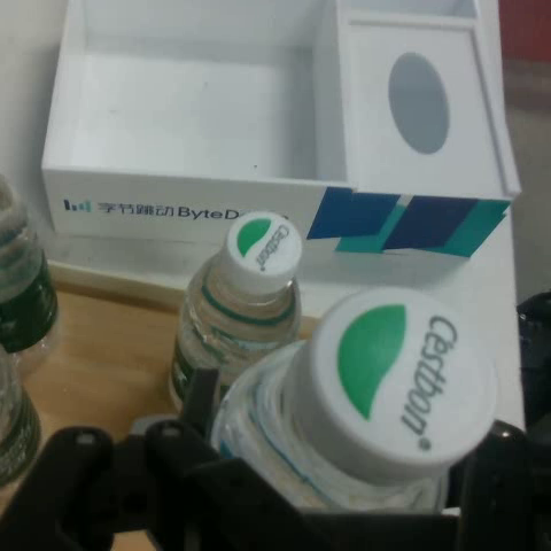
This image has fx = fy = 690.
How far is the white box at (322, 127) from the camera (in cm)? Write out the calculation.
True span ≈ 29.9 cm
Edge pixels: (48, 127), (505, 127)
Apparent span = 505 - 48 = 457 px
Depth = focal length · true span / apparent span = 690 · 29.9 / 457 = 45.1 cm
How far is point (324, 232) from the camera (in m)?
0.468
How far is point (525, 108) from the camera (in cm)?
134.8
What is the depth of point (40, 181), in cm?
50.4
